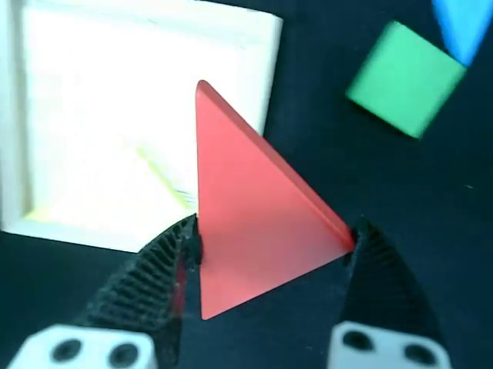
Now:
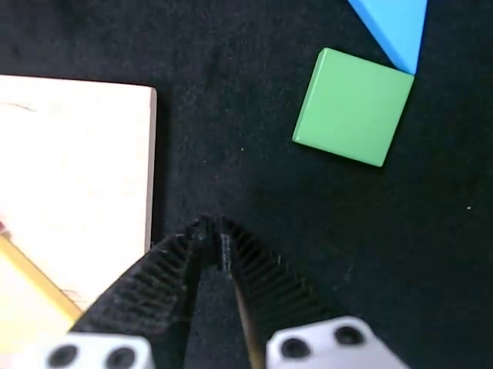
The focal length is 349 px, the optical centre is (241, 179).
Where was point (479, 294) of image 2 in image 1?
[456, 252]
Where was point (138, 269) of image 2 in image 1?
on the gripper
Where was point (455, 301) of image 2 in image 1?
[436, 254]
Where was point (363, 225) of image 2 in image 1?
[385, 180]
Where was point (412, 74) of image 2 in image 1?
[465, 66]
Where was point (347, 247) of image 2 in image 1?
[367, 196]
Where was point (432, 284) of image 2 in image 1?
[423, 238]
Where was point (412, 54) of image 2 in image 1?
[469, 48]
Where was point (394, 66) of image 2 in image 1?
[449, 54]
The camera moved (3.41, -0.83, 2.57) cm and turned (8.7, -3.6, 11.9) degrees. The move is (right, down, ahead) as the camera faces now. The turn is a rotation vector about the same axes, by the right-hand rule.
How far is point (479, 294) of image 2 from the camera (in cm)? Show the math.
In image 1: (456, 252)
Lens distortion: small
Corrected for the turn = (456, 252) rotated by (-8.7, 3.6, -11.9) degrees = (513, 261)
Disparity in x = 513 - 479 = 34 px
Pixels from centre = 513 - 241 = 272 px
Depth = (focal length * move right - pixels from centre * move ahead) / disparity = (349 * 3.41 - 272 * 2.57) / 34 = (1190.09 - 699.04) / 34 = 491.05 / 34 = 14.4 cm
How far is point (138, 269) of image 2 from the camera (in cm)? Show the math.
In image 1: it moves with the camera, so can't triangulate
Depth ~ 10.0 cm
